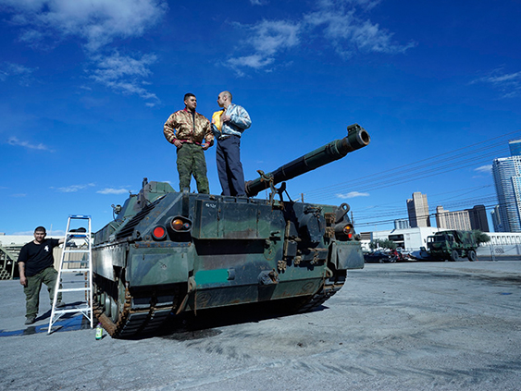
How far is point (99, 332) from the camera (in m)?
4.742
